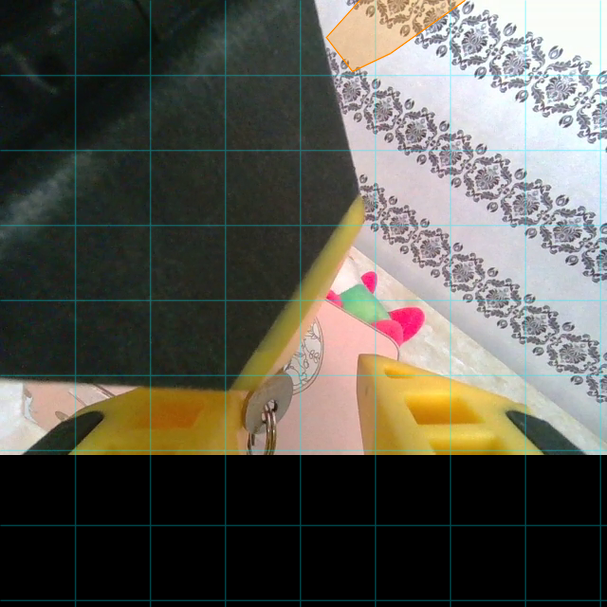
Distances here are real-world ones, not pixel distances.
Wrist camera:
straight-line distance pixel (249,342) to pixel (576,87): 54.4 centimetres
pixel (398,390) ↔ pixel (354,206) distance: 3.7 centimetres
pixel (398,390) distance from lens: 7.1 centimetres
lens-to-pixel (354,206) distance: 6.0 centimetres
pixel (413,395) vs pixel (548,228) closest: pixel (413,395)
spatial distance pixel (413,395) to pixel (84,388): 21.1 centimetres
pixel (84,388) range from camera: 21.1 centimetres
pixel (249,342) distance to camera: 4.9 centimetres
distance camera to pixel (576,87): 43.9 centimetres
